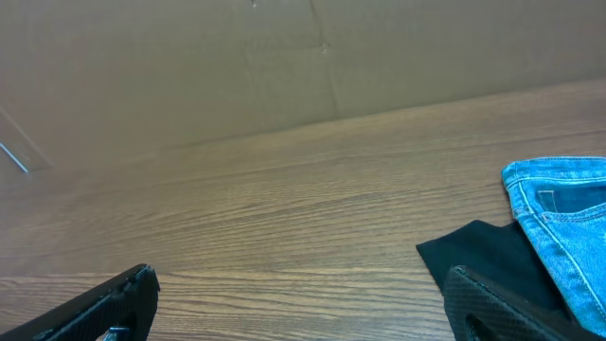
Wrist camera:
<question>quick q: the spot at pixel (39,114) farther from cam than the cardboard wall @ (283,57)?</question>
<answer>Yep</answer>
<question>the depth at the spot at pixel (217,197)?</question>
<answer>493 millimetres</answer>
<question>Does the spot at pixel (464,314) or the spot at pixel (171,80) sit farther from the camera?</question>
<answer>The spot at pixel (171,80)</answer>
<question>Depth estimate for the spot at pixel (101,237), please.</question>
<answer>480 millimetres</answer>
